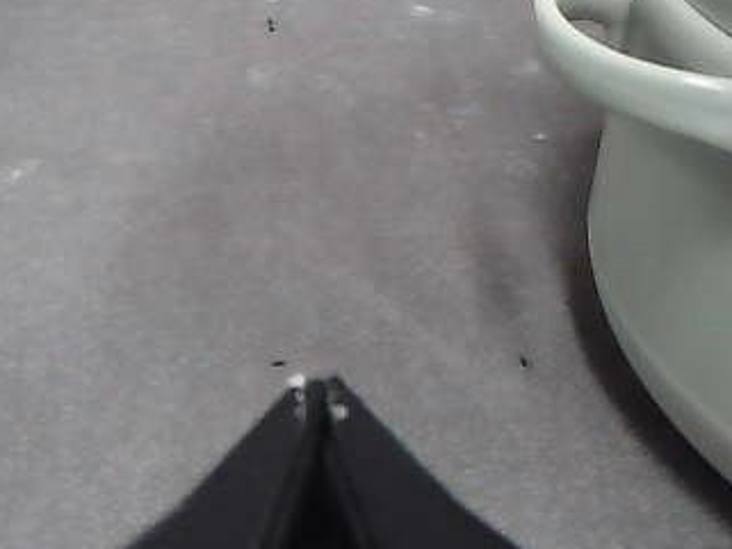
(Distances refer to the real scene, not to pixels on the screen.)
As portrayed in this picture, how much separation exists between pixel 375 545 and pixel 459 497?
0.187m

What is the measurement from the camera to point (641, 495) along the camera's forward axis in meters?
0.273

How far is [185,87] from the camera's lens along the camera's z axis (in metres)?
0.451

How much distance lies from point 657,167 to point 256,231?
155 millimetres

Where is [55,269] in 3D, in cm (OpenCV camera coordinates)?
(-10.5, -0.2, 34.7)

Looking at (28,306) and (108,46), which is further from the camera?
(108,46)

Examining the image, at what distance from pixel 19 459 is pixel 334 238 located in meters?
0.131

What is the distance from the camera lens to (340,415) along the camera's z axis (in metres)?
0.118

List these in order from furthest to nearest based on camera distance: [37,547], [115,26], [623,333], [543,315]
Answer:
[115,26], [543,315], [623,333], [37,547]

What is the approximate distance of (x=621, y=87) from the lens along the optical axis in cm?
21.8

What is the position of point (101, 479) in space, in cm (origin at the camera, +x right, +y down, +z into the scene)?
(-7.0, 5.4, 27.7)

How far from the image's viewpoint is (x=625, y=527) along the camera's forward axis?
26.5cm

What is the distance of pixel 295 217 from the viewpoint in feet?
1.215

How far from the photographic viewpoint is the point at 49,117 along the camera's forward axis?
429 millimetres

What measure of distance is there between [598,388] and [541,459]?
33 millimetres

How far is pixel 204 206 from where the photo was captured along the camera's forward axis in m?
0.377

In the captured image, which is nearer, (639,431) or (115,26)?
(639,431)

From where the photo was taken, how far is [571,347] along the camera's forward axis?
31.6cm

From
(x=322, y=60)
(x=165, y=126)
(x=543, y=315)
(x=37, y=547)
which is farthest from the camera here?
(x=322, y=60)

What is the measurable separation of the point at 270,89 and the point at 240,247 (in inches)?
4.58

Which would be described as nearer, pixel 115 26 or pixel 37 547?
pixel 37 547

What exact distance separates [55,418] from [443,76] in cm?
24.1

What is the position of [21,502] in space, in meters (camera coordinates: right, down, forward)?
(-0.089, 0.059, 0.271)
